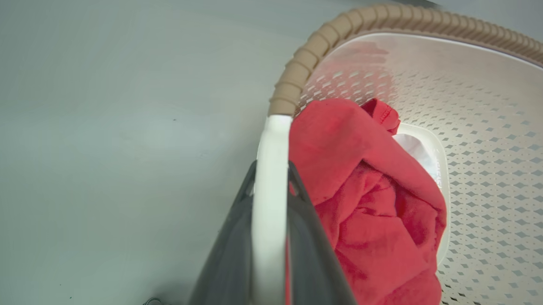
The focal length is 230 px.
The spot at pixel <222, 91> farther than the spot at pixel <473, 153> by? Roughly 76 millimetres farther from the camera.
